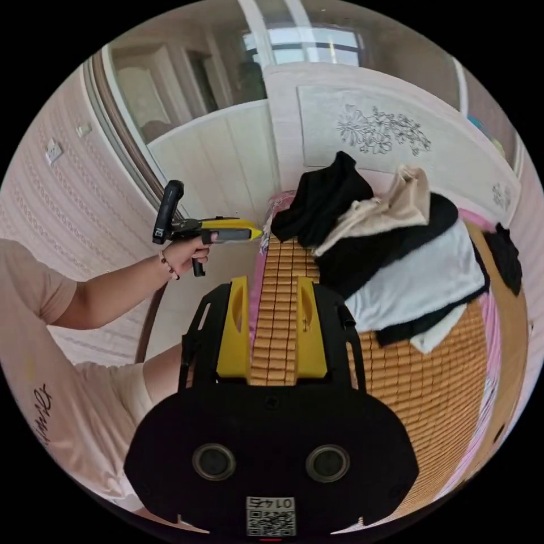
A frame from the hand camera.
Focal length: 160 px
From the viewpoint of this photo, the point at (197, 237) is 27.9 cm away.
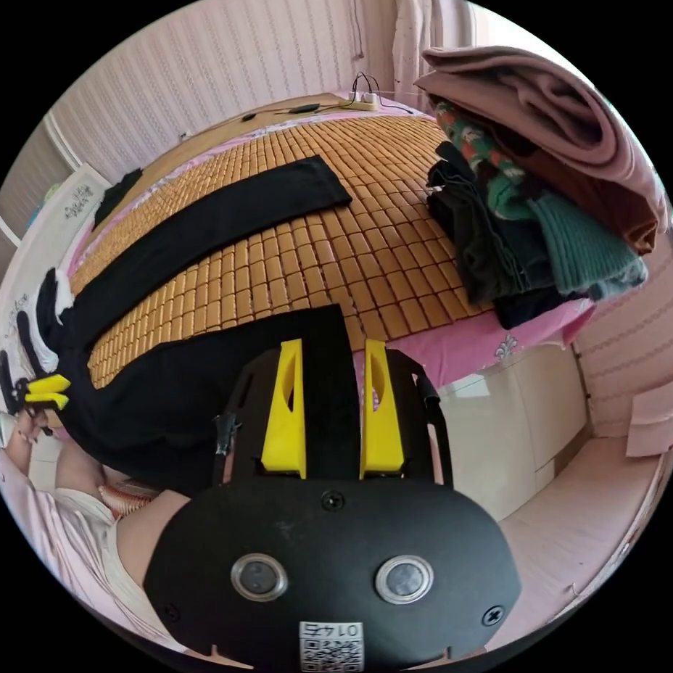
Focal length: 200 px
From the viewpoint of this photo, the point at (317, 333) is 17.6 cm away.
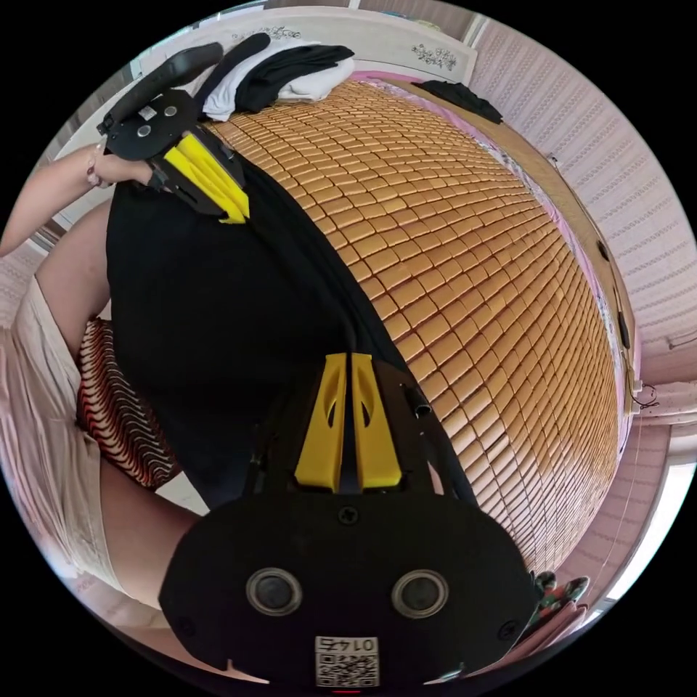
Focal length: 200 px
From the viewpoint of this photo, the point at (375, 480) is 5.8 cm away.
